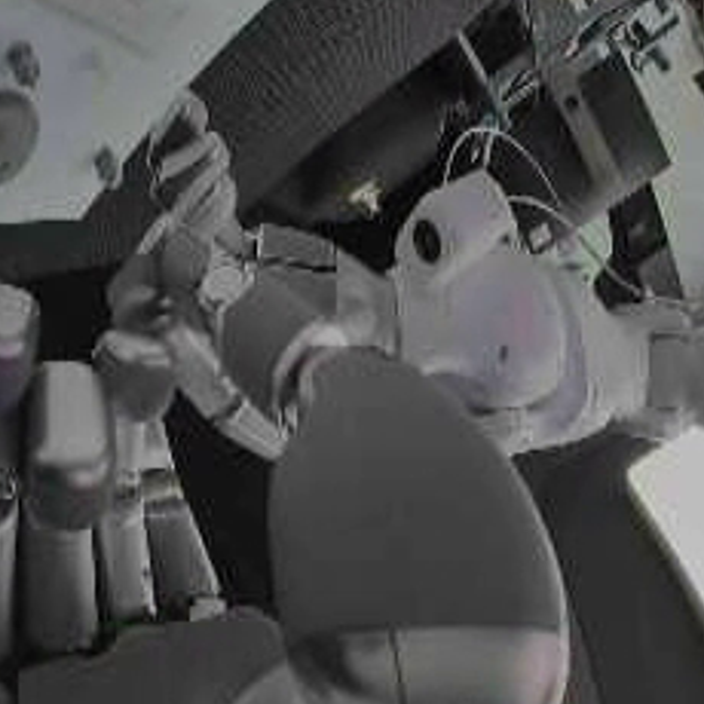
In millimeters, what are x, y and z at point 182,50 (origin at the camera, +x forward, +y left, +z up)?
(240, 106, 170)

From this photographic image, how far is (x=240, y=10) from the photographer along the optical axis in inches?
9.74

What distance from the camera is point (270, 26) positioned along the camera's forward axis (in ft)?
0.957

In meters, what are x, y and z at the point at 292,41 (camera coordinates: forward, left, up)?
(0.335, 0.041, 0.225)

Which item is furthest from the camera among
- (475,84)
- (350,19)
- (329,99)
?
(475,84)

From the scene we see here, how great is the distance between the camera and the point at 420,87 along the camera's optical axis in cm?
121.5

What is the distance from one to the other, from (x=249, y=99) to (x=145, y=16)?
0.201m

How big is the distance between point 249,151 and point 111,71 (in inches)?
11.59

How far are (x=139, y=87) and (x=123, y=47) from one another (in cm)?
4.3

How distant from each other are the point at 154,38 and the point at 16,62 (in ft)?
0.287

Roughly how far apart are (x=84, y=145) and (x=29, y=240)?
0.109m

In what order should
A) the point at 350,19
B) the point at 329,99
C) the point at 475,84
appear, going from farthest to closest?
the point at 475,84 → the point at 329,99 → the point at 350,19

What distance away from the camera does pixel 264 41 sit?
307 millimetres

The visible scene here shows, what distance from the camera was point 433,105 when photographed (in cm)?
127.8

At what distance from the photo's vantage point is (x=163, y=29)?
7.91 inches

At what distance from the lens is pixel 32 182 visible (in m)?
0.224

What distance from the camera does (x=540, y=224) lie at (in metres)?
1.188

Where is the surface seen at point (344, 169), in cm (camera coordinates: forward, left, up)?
(133.2, 0.9, 47.9)

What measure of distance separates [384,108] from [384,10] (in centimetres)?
89.9

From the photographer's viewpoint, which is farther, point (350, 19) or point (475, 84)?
point (475, 84)

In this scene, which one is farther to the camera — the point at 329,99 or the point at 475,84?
the point at 475,84

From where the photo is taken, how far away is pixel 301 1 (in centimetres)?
28.9
